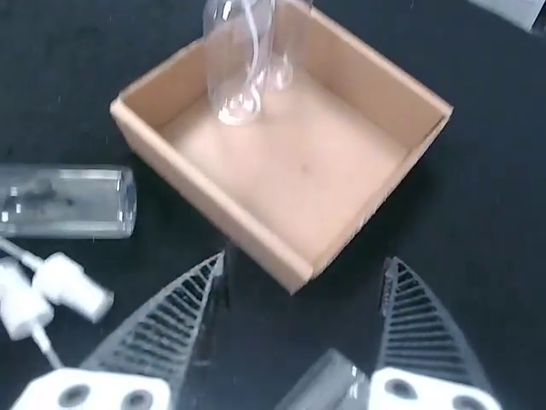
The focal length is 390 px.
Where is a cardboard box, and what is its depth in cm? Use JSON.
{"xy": [206, 201], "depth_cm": 22.8}
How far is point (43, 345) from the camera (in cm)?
21.4
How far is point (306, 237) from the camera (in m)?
0.258
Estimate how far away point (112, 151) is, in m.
0.271
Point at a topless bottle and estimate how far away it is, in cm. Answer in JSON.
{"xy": [64, 201], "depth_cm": 22.8}
